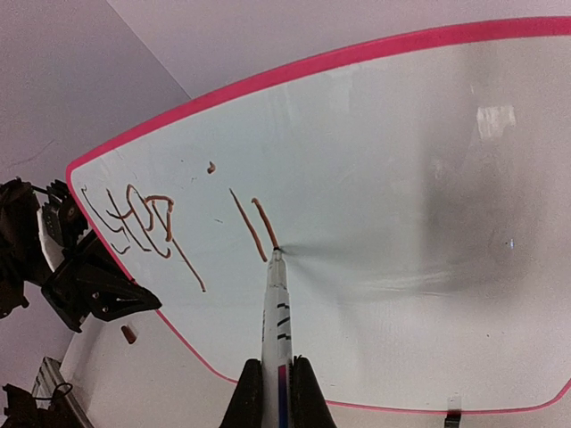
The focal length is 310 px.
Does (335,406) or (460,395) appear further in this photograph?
(335,406)

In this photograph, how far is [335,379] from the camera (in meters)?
0.22

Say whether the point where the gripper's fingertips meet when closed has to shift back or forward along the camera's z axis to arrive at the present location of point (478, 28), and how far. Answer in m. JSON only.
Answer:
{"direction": "back", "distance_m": 0.030}

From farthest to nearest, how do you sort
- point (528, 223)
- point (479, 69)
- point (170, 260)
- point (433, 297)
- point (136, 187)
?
1. point (170, 260)
2. point (136, 187)
3. point (433, 297)
4. point (528, 223)
5. point (479, 69)

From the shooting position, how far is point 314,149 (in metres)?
0.11

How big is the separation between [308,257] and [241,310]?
8.2 centimetres

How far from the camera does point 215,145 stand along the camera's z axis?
0.12 m

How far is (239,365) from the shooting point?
270 mm

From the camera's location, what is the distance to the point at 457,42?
0.07m

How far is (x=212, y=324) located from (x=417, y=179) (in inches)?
7.62

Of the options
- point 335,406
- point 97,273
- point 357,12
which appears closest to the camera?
point 97,273

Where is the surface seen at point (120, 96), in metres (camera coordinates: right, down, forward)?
(-0.367, -0.275, 0.617)

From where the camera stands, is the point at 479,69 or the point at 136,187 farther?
the point at 136,187

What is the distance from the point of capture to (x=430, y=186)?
10.0 cm

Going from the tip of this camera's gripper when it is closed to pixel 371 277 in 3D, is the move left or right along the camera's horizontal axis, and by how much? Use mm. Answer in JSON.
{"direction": "right", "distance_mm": 41}

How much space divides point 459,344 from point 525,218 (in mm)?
91

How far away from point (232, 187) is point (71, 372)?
0.64 metres

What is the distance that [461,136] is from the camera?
0.09m

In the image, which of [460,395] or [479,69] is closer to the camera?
[479,69]

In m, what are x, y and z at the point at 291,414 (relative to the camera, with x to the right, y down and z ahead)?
(0.003, 0.051, 0.067)

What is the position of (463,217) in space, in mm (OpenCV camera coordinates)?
(70, 1, 102)

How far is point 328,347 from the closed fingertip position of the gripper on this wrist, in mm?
107

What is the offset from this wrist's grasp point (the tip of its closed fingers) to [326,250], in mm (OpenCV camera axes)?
(19, -35, 44)

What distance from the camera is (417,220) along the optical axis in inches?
4.35

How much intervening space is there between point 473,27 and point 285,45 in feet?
1.72

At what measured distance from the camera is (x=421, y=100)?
0.08 metres

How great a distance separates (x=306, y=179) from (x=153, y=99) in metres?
0.71
